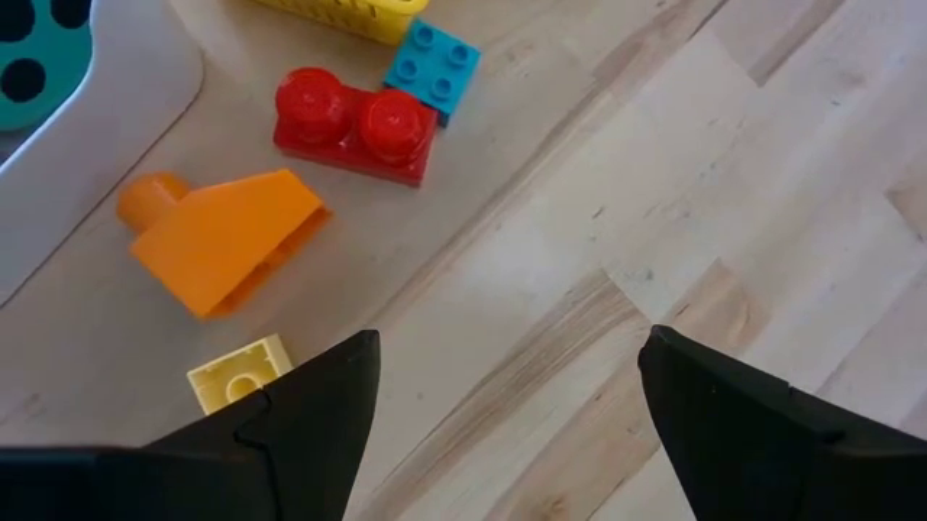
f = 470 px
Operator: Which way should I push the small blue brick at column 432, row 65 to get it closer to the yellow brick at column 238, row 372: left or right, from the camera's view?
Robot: Left.
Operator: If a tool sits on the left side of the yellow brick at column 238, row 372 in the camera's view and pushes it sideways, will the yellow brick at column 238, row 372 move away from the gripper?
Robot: No.
